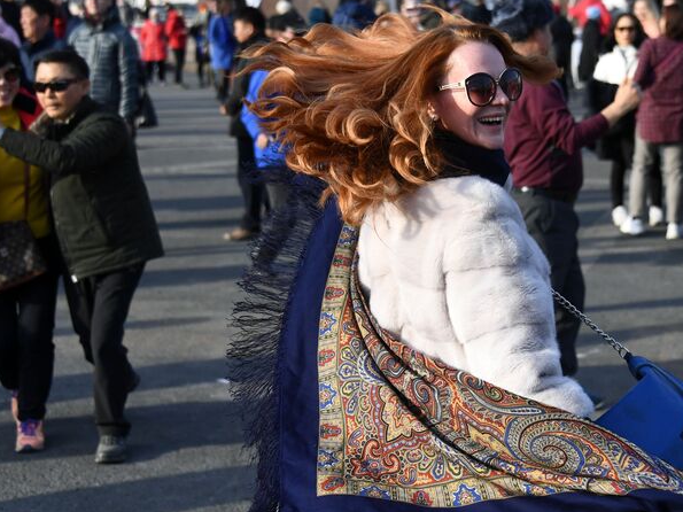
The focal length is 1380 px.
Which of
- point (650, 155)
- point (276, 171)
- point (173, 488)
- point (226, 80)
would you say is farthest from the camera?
point (226, 80)

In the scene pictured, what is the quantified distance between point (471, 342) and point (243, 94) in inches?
256

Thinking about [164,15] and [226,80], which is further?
[164,15]

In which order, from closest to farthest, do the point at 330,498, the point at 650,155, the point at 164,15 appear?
the point at 330,498 < the point at 650,155 < the point at 164,15

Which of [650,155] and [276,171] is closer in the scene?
[276,171]

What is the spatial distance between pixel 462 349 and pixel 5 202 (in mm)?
3035

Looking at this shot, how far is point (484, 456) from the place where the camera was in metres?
3.01

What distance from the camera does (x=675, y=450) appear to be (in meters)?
3.13

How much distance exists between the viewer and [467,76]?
3.21 m

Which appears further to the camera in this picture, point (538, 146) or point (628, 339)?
point (628, 339)

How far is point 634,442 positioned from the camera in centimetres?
310

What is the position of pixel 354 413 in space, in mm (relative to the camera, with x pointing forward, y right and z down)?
(3159, 29, 362)

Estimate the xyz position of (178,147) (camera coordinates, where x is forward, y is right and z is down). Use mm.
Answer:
(16741, -1977, -1316)

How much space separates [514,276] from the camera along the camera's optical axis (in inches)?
120

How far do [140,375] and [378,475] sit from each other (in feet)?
12.8

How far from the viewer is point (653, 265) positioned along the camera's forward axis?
9.42m

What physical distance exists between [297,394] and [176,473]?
2.33 metres

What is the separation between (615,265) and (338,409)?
257 inches

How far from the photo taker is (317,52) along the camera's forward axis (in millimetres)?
3401

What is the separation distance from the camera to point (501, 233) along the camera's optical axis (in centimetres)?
306

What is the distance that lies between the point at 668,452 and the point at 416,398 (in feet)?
1.94

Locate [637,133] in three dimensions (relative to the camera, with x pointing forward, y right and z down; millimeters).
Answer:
(10336, 2238, -924)

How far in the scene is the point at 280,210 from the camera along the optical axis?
3.72m
